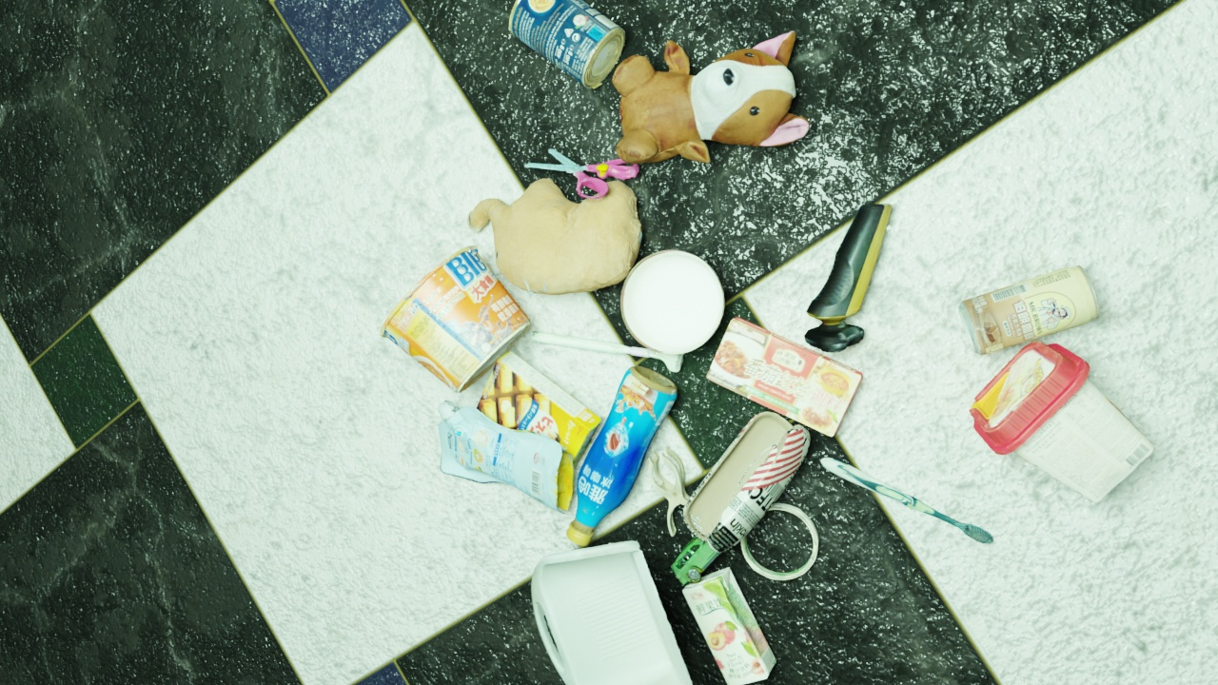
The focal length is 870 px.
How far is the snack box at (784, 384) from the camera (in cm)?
95.6
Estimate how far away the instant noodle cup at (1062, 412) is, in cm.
84.3
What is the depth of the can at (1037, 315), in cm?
86.2
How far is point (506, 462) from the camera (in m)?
1.02
